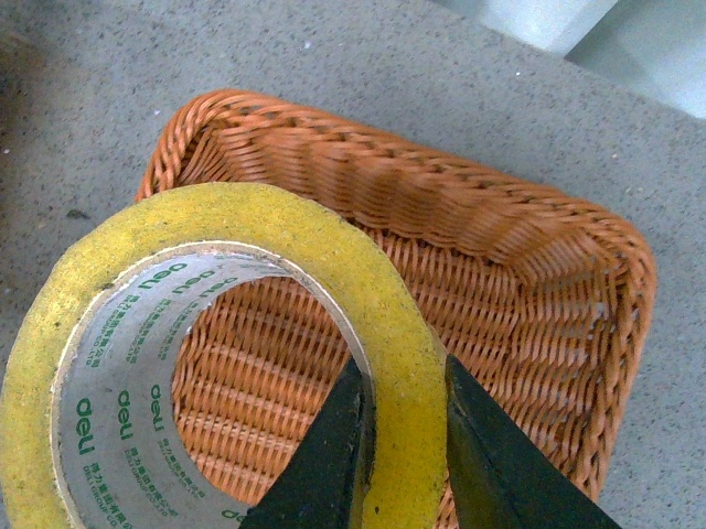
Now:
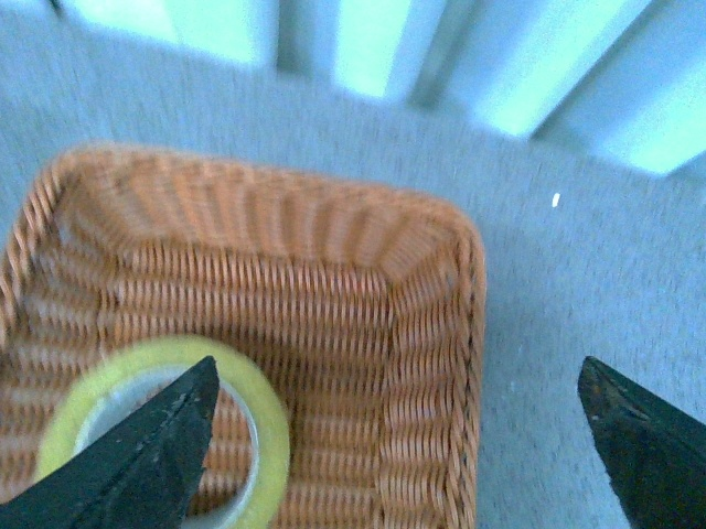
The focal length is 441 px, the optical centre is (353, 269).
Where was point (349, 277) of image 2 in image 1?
[477, 270]
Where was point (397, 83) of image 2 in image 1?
[570, 36]
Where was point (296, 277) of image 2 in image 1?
[420, 260]
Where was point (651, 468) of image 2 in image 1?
on the gripper
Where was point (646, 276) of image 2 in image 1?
out of view
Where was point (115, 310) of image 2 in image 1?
hidden
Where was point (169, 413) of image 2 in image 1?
on the gripper
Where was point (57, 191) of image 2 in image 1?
[187, 148]
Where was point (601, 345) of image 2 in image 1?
out of view
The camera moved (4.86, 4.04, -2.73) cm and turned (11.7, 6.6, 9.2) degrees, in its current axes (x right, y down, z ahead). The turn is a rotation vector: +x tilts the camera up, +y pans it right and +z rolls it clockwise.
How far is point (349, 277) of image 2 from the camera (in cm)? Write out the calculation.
Same point in image 1: (477, 270)
Lens distortion: small
With the camera's turn undone = (477, 270) rotated by (-11.7, -6.6, -9.2) degrees = (431, 344)
Disparity in x = 431 - 349 = 82 px
Pixels from centre = 431 - 353 = 78 px
Depth = (focal length · move right - pixels from centre · move ahead) / disparity = (441 · 4.86 - 78 · (-2.73)) / 82 = (2143.26 - (-212.94)) / 82 = 2356.2 / 82 = 28.7 cm
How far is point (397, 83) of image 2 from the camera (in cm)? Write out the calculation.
Same point in image 1: (570, 36)
Lens distortion: small
With the camera's turn undone = (570, 36) rotated by (-11.7, -6.6, -9.2) degrees = (467, 125)
Disparity in x = 467 - 397 = 70 px
Pixels from centre = 467 - 353 = 114 px
Depth = (focal length · move right - pixels from centre · move ahead) / disparity = (441 · 4.86 - 114 · (-2.73)) / 70 = (2143.26 - (-311.22)) / 70 = 2454.48 / 70 = 35.1 cm
